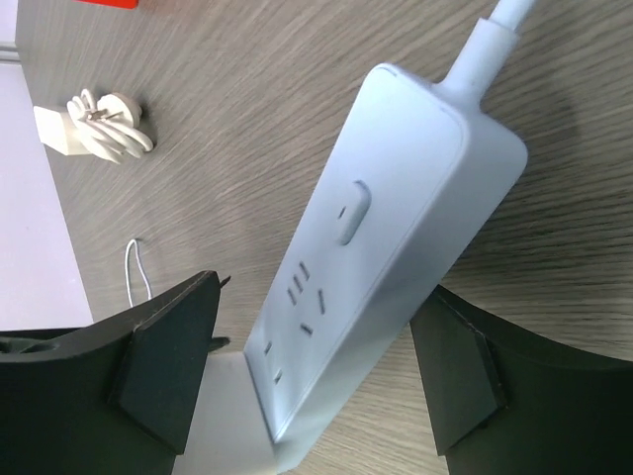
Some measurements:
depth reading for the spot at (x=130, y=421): 3.3 inches
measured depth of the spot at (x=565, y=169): 4.5 inches
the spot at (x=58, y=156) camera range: 24.6 inches
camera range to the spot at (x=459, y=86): 3.5 inches
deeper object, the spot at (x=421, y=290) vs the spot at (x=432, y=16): the spot at (x=432, y=16)
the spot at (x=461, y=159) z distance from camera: 3.0 inches
